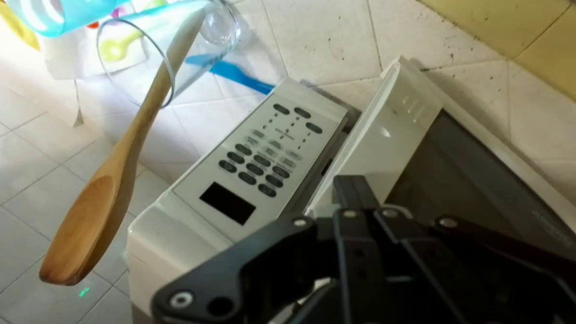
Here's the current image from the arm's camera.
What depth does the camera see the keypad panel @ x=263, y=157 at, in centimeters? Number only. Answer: 28.9
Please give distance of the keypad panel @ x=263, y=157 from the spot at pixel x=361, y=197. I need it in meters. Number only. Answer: 0.156
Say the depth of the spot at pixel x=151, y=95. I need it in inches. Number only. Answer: 13.3
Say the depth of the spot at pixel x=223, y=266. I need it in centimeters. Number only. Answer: 9.7
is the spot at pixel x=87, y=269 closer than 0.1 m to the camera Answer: nope
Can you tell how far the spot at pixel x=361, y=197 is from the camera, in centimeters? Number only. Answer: 14.3
